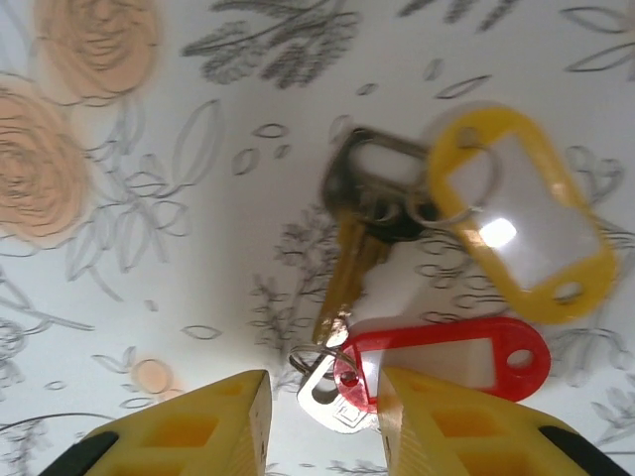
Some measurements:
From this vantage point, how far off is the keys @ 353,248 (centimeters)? ~8.6 centimeters.
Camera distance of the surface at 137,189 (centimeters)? ~9.1 centimeters.
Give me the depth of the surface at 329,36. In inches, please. ~2.8 inches.
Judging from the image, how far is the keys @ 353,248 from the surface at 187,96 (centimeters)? ~4.8 centimeters.
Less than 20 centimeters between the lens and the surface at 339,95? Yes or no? Yes.
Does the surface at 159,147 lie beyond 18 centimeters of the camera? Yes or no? No.
